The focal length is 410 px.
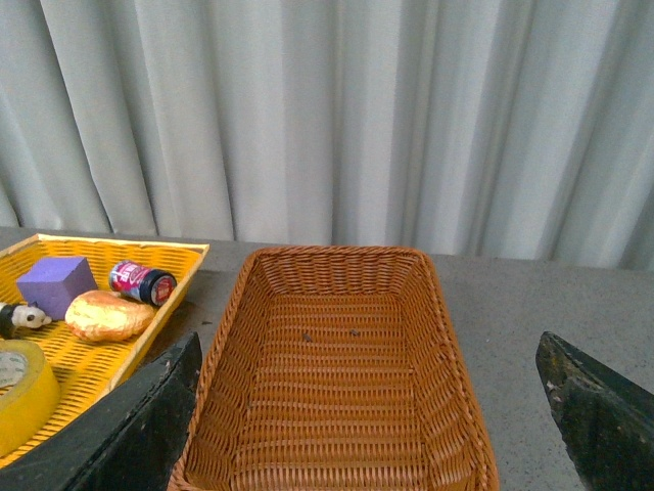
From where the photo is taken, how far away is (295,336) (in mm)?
485

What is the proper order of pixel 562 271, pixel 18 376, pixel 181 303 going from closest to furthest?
1. pixel 18 376
2. pixel 181 303
3. pixel 562 271

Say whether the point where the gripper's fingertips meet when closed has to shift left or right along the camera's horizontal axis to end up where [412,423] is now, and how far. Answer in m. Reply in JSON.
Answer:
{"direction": "right", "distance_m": 0.072}

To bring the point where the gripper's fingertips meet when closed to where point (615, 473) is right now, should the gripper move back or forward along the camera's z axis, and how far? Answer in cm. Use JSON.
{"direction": "back", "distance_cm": 2.7}

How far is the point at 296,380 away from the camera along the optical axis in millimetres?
427

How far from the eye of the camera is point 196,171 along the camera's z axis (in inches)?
25.13

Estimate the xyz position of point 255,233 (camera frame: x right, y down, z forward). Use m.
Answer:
(-0.125, -0.029, 0.711)

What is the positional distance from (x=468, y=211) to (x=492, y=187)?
2.28 inches

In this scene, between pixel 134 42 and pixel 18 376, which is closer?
pixel 18 376

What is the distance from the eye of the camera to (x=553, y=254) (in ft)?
2.26

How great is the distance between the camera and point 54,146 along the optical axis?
2.090ft

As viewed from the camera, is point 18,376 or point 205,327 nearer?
point 18,376

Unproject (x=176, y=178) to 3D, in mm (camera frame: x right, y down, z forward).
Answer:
(-241, -114, 645)

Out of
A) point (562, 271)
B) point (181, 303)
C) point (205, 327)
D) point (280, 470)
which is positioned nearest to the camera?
point (280, 470)

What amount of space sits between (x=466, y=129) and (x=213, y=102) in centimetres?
37.4

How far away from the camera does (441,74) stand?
1.898ft

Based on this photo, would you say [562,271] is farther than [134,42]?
Yes

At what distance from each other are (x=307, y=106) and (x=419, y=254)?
26.0 centimetres

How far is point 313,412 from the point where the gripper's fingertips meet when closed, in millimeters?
322

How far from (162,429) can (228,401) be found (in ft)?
1.03

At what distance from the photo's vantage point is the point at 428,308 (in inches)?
18.22

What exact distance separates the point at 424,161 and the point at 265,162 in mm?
253

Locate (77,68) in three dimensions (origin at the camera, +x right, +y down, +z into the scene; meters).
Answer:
(-0.346, -0.252, 0.557)

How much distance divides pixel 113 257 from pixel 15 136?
0.29 m

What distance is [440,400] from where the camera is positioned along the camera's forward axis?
14.62 inches

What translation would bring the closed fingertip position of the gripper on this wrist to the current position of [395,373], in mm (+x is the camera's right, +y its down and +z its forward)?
(65, 109, 334)

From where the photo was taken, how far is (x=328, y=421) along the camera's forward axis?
38.3 cm
